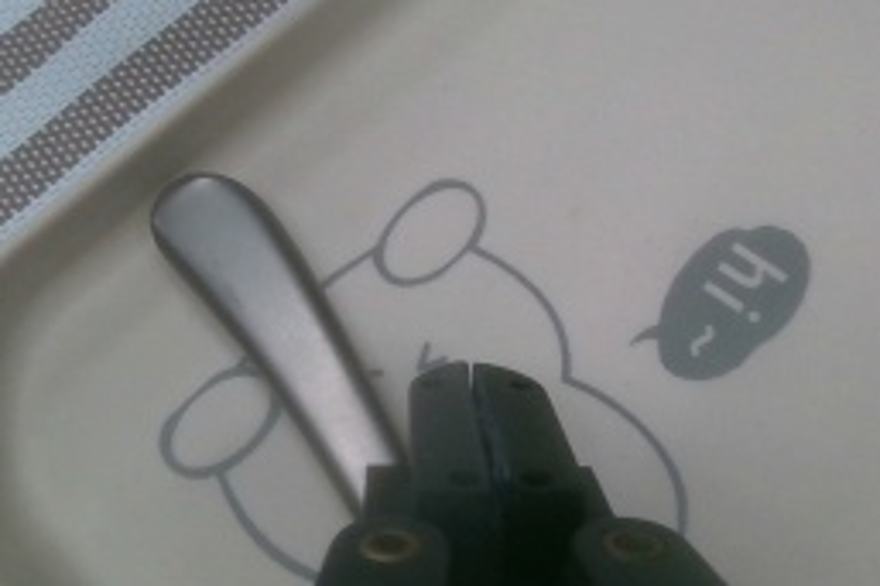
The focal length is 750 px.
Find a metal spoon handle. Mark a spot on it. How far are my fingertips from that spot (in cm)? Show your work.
Where the fingertips would meet: at (461, 430), depth ≈ 11.4 cm
Metal spoon handle: at (224, 241), depth ≈ 12.3 cm
Forward = object depth − fingertip depth = 12.3 − 11.4 = 0.9 cm
Right of the fingertips ≈ -3.8 cm
Down from the fingertips ≈ -3.0 cm
Straight-line distance = √(forward² + right² + down²) = √(0.9² + (-3.8)² + (-3.0)²) = 4.9 cm
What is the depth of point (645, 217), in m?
0.127
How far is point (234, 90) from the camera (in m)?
0.126
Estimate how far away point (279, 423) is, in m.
0.120
